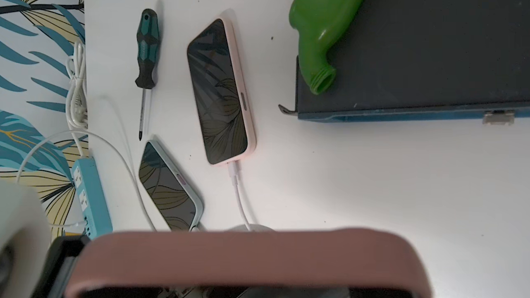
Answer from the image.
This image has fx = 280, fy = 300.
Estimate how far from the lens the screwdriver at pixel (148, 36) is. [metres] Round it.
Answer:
It's about 0.39 metres away.
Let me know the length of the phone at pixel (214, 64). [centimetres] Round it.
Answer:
It's about 15 centimetres long.
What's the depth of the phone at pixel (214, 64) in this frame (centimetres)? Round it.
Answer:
It's roughly 33 centimetres from the lens.
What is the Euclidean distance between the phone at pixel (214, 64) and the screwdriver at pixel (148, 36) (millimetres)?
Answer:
Straight line: 133 millimetres.
